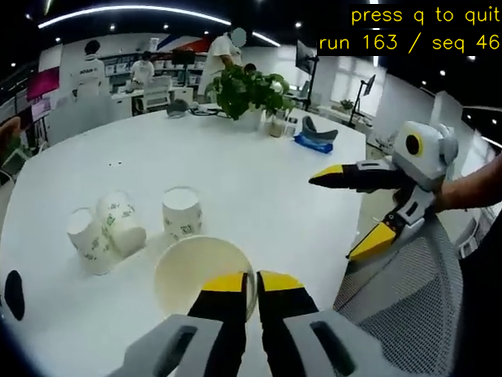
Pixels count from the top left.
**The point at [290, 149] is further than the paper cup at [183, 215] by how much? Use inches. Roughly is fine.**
Roughly 18 inches farther from the camera.

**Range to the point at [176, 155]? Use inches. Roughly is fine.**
I'd estimate 19 inches.

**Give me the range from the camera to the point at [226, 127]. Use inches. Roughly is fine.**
Depth: 31 inches.

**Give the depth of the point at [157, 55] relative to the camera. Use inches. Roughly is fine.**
I'd estimate 140 inches.

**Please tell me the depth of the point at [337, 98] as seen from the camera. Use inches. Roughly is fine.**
I'd estimate 176 inches.

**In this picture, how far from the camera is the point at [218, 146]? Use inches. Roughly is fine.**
23 inches or so.

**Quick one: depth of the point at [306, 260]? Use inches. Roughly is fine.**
I'd estimate 11 inches.

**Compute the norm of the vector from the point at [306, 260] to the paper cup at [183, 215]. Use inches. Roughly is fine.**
roughly 8 inches

